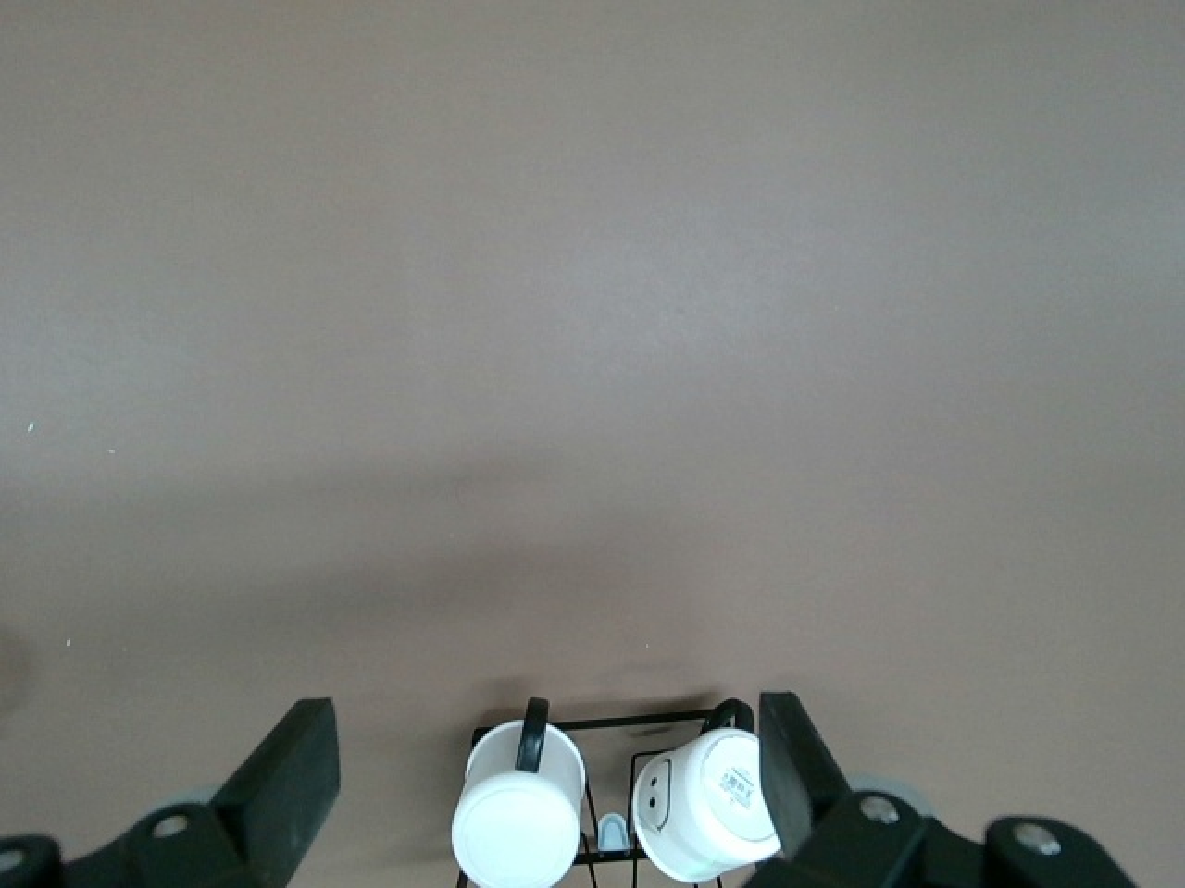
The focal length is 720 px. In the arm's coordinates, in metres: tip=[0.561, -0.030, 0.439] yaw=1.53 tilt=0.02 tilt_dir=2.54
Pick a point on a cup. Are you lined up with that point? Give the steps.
Cup: at (515, 822)
Where the gripper would land: (573, 466)
Offset right in the image ≈ -0.041 m
Offset up in the image ≈ -0.223 m
Image right, in the arm's axes = (cos(yaw), sin(yaw)) = (cos(1.53), sin(1.53)) = (0.041, 0.999)
Image up, in the arm's axes = (-sin(yaw), cos(yaw)) = (-0.999, 0.041)
Move = offset right * image right + offset up * image up = -0.041 * (0.041, 0.999) + (-0.223) * (-0.999, 0.041) = (0.221, -0.050) m
Goal = tip + move = (0.561, -0.030) + (0.221, -0.050) = (0.782, -0.080) m
Distance to move = sqrt(0.221^2 + (-0.050)^2) = 0.227 m
Lined up (within 0.02 m)? 0.227 >= 0.02, so no
